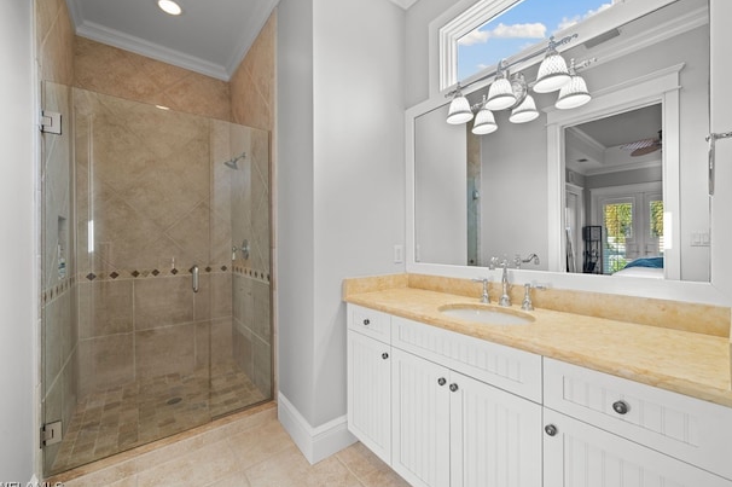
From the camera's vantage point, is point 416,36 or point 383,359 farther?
point 416,36

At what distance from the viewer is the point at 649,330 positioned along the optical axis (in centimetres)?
106

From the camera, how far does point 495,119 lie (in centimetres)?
168

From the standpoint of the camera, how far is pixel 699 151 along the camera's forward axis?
1045mm

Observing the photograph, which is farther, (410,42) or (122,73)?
(122,73)

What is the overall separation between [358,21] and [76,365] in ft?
8.67

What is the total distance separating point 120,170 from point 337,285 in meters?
1.61

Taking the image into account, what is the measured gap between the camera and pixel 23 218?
1.32 meters

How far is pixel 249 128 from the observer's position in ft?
7.48

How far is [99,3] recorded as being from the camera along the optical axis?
2.19 meters

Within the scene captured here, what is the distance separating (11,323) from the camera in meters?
1.20

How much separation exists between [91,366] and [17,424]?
840mm

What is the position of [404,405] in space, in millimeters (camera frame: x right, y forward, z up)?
(168, 1372, -713)

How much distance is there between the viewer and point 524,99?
1.52 meters

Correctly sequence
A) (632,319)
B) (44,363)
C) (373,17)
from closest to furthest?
1. (632,319)
2. (44,363)
3. (373,17)

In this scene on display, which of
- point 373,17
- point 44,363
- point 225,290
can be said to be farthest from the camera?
point 225,290

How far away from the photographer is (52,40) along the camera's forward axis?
1.73 metres

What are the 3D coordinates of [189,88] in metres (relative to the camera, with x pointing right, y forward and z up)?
(-1.63, 2.90, 1.42)

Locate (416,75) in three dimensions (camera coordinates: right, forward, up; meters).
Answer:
(0.33, 2.06, 1.10)

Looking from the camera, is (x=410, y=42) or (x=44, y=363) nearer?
(x=44, y=363)

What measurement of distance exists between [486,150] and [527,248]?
589 millimetres

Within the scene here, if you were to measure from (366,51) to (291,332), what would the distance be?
1782mm

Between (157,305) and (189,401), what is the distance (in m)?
0.71
